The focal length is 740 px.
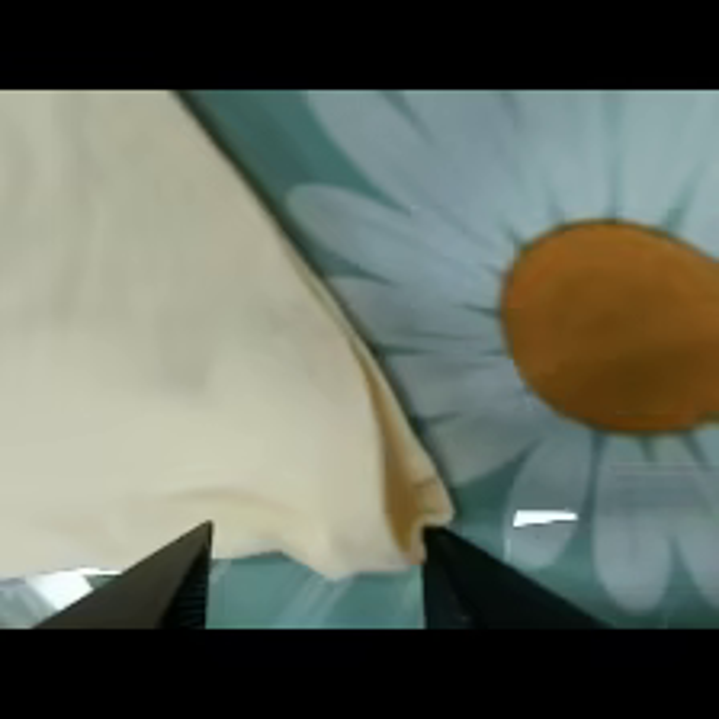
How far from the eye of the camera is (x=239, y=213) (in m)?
0.144

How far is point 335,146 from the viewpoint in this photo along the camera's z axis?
0.413ft

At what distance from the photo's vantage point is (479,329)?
5.18 inches

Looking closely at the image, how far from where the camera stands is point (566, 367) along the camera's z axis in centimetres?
12.7

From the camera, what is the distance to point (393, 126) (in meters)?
0.118

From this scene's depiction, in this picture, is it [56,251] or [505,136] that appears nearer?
[505,136]

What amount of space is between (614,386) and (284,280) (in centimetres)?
6.6

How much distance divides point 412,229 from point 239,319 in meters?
0.048

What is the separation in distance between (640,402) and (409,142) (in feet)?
0.189

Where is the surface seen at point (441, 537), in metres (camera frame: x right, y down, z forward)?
(0.031, 0.034, 0.179)

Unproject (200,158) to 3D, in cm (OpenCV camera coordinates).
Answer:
(-2.1, -4.6, 14.1)

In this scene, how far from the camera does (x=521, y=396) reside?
135mm

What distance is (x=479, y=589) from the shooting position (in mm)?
153

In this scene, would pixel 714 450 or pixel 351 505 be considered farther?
pixel 351 505

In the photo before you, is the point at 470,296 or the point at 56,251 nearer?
the point at 470,296

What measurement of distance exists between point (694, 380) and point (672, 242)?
0.023 meters

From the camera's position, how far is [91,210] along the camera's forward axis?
0.544ft

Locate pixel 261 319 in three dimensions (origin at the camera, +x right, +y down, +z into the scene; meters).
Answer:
(-0.011, -0.017, 0.157)

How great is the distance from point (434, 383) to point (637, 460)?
1.53 inches

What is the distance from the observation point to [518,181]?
0.371 ft

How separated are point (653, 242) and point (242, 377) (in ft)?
0.299
